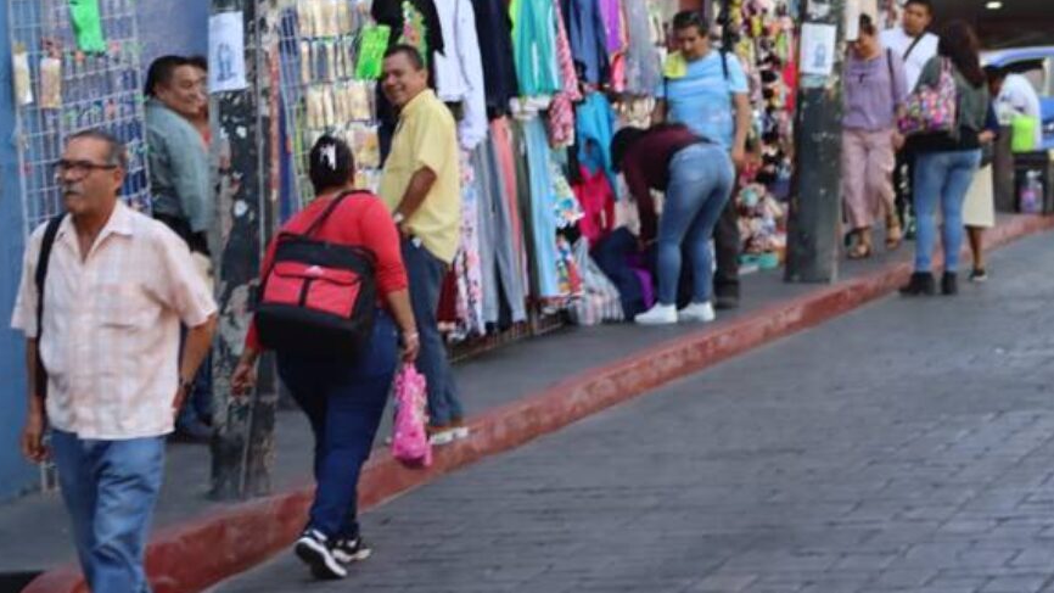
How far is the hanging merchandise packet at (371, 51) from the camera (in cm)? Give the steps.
Edges: (378, 23), (364, 80)
Physical size: about 29.1 cm
Size in pixels = sqrt((378 - 364)^2 + (80 - 23)^2) = 59 px
Focal length: about 2810 px
Distance = focal length * physical size / size in pixels = 2810 * 29.1 / 59 = 1385.9 cm
